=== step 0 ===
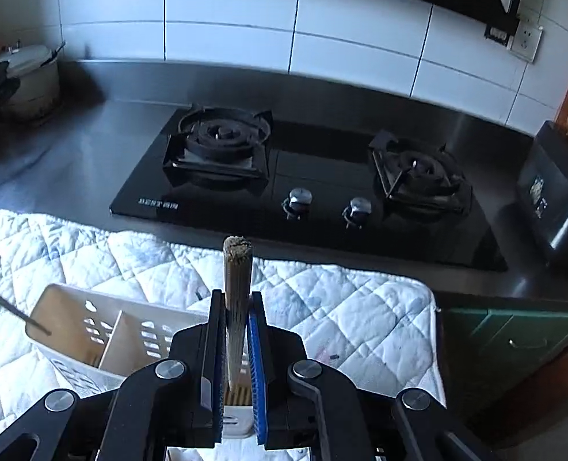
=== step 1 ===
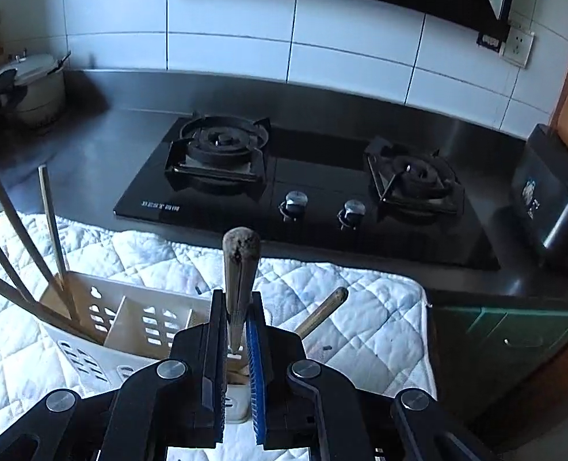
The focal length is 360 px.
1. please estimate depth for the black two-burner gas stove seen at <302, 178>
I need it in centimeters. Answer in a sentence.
The estimated depth of the black two-burner gas stove seen at <302, 178> from the camera is 73.4 centimeters.
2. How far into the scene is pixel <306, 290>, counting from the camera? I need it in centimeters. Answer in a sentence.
In this image, the depth of pixel <306, 290> is roughly 48.4 centimeters.
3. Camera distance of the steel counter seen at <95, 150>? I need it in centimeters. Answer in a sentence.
Relative to the camera, the steel counter seen at <95, 150> sits at a depth of 72.3 centimeters.
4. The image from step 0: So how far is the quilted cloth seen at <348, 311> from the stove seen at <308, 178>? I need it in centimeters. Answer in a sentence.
The segment joining the quilted cloth seen at <348, 311> and the stove seen at <308, 178> has a length of 32.6 centimeters.
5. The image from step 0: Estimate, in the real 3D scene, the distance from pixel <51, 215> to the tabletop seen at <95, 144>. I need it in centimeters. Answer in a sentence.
The distance of pixel <51, 215> from the tabletop seen at <95, 144> is about 23.9 centimeters.
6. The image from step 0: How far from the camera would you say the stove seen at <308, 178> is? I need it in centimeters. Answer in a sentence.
Seen from the camera, the stove seen at <308, 178> lies at a depth of 70.0 centimeters.
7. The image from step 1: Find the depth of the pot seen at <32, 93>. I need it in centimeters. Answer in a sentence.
The distance between the camera and the pot seen at <32, 93> comes out to 68.6 centimeters.
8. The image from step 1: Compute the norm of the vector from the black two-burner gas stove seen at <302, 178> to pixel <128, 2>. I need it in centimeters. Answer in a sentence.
The Euclidean distance from the black two-burner gas stove seen at <302, 178> to pixel <128, 2> measures 65.5 centimeters.
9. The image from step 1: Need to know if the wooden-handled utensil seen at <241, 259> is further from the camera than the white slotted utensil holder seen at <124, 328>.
no
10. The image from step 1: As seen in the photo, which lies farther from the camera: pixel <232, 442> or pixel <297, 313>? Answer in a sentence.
Comparing pixel <232, 442> with pixel <297, 313>, the object at greater depth is pixel <297, 313>.
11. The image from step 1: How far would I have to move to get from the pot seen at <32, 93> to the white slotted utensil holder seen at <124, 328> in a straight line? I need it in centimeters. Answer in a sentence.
The white slotted utensil holder seen at <124, 328> lies at a distance from the pot seen at <32, 93> of about 77.7 centimeters.
